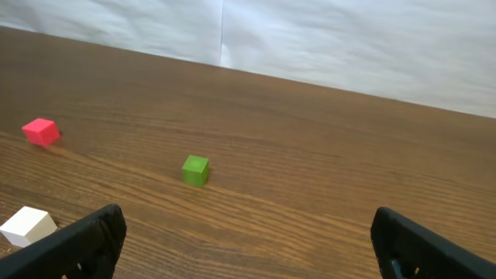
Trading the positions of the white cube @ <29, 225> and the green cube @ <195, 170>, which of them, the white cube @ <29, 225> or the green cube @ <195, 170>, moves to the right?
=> the white cube
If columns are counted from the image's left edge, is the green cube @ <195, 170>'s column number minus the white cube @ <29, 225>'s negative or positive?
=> positive
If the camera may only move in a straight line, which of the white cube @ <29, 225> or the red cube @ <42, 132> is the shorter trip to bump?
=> the white cube
